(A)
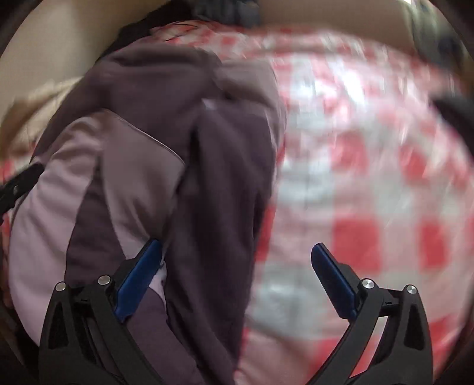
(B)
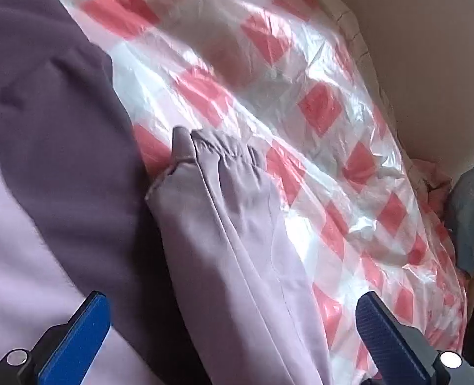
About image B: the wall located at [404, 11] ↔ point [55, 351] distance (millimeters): 794
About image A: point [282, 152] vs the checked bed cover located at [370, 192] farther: point [282, 152]
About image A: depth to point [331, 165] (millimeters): 194
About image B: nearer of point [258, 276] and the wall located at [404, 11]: point [258, 276]
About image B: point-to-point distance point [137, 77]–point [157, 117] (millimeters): 39
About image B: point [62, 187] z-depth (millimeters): 125
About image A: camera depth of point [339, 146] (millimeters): 208
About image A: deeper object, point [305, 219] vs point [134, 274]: point [305, 219]
